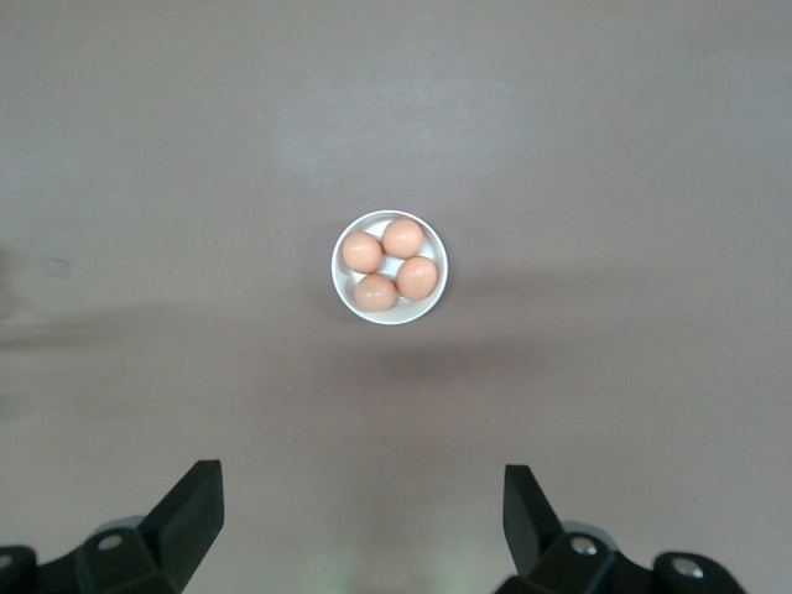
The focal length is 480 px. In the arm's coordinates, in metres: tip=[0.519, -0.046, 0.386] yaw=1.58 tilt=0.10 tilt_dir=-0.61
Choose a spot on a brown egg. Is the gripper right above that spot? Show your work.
Brown egg: at (416, 279)
Where the gripper would land: (404, 292)
Offset right in the picture ≈ 0.013 m
Offset up in the picture ≈ 0.015 m
Picture right, in the arm's axes = (cos(yaw), sin(yaw)) = (cos(1.58), sin(1.58)) = (-0.009, 1.000)
Picture up, in the arm's axes = (-sin(yaw), cos(yaw)) = (-1.000, -0.009)
Move = offset right · picture right + offset up · picture up = 0.013 · (-0.009, 1.000) + 0.015 · (-1.000, -0.009) = (-0.015, 0.013) m
Goal = tip + move = (0.519, -0.046) + (-0.015, 0.013) = (0.504, -0.033) m
Distance to move = √((-0.015)² + 0.013²) = 0.01985 m
Lined up (within 0.02 m)? 0.01985 < 0.02, so yes
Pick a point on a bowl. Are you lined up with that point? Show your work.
Bowl: at (405, 309)
Where the gripper would land: (404, 292)
Offset right in the picture ≈ 0.001 m
Offset up in the picture ≈ -0.021 m
Picture right, in the arm's axes = (cos(yaw), sin(yaw)) = (cos(1.58), sin(1.58)) = (-0.009, 1.000)
Picture up, in the arm's axes = (-sin(yaw), cos(yaw)) = (-1.000, -0.009)
Move = offset right · picture right + offset up · picture up = 0.001 · (-0.009, 1.000) + (-0.021) · (-1.000, -0.009) = (0.021, 0.001) m
Goal = tip + move = (0.519, -0.046) + (0.021, 0.001) = (0.540, -0.045) m
Distance to move = √(0.021² + 0.001²) = 0.021 m
Lined up (within 0.02 m)? 0.021 ≥ 0.02, so no
